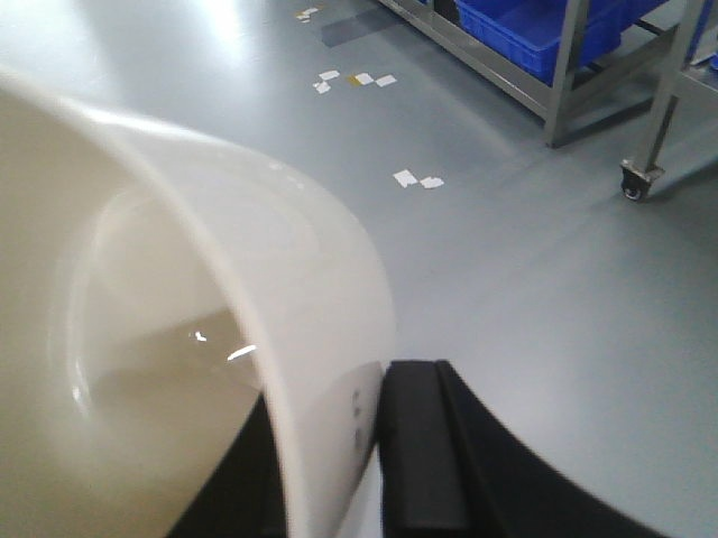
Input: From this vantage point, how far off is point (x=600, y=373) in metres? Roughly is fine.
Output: 1.1
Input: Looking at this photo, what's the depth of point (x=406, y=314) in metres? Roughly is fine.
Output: 1.3
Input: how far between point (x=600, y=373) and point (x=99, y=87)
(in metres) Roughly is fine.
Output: 2.0
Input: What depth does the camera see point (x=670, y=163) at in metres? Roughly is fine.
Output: 1.5
